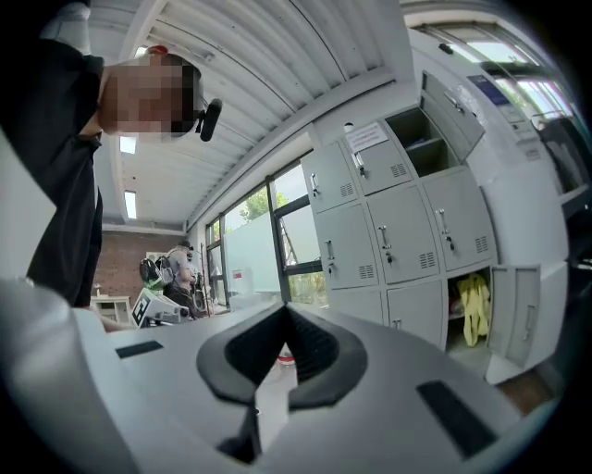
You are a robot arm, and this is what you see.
estimated depth of the point at <259, 259>: 228 cm.
the point at <410, 223> z distance from camera: 53 cm.
lens-to-point at <197, 181> distance: 232 cm.
lens-to-point at <313, 289> distance: 170 cm.
the point at <232, 111> distance from viewpoint: 126 cm.
the point at <332, 122> camera depth: 130 cm.
depth of the point at <421, 228>: 50 cm.
